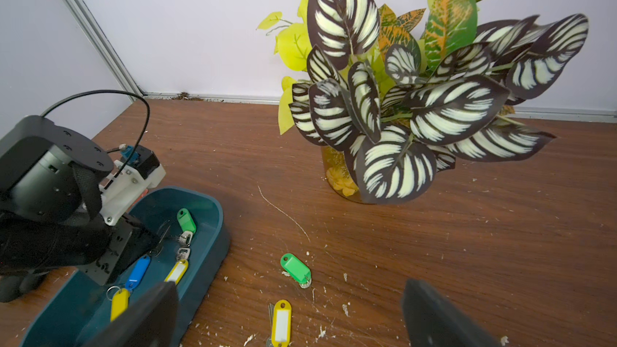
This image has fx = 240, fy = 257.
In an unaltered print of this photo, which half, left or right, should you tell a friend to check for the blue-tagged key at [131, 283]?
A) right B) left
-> B
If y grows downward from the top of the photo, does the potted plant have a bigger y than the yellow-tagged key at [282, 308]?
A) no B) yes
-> A
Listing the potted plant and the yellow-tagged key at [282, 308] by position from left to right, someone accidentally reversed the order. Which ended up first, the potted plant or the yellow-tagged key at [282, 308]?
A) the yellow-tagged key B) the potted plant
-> B
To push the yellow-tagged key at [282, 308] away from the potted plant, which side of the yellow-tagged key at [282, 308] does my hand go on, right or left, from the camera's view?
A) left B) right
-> B
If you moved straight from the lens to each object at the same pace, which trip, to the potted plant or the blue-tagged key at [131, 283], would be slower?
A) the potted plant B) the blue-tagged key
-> B
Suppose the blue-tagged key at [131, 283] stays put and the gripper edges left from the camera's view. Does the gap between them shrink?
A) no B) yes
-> B
